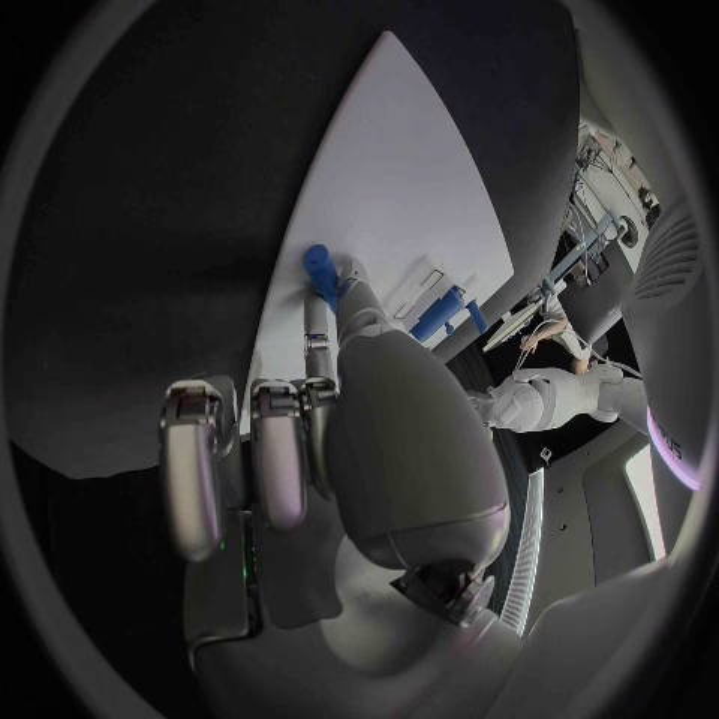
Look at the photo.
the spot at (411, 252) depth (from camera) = 5.7 inches
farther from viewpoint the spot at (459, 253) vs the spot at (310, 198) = The spot at (459, 253)
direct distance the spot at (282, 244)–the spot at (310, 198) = 1.0 inches
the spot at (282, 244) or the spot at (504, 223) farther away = The spot at (504, 223)
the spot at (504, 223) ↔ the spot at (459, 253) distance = 2.7 inches
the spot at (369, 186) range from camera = 3.5 inches
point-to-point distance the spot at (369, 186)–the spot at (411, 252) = 2.6 inches
